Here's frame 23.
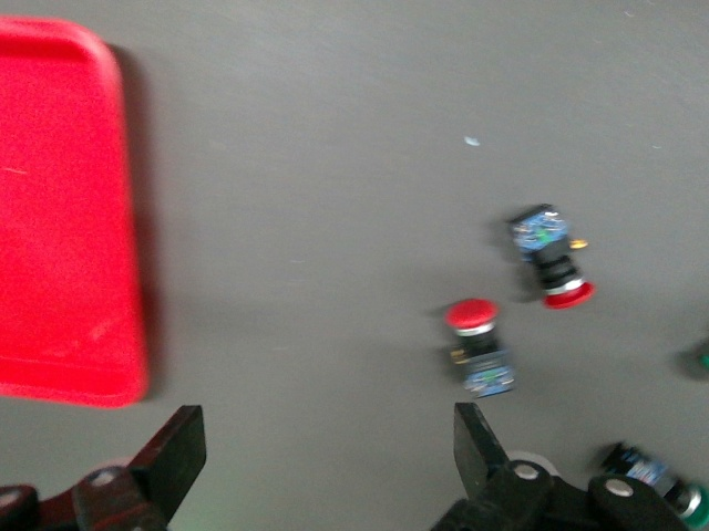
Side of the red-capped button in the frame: right.
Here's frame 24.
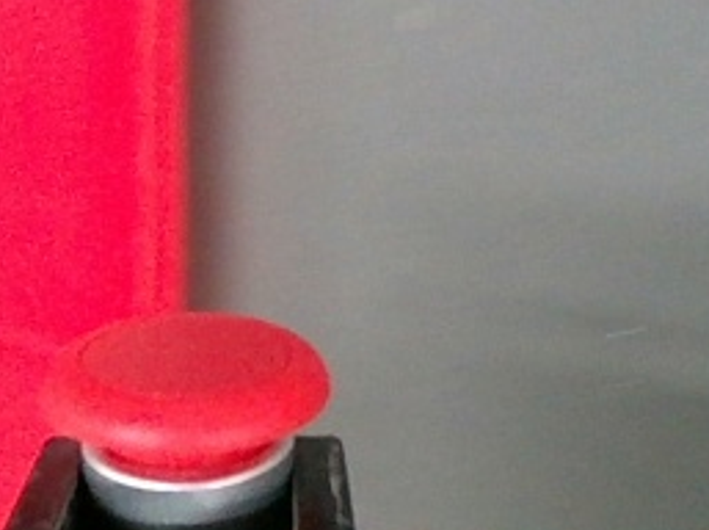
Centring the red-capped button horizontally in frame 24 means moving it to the right.
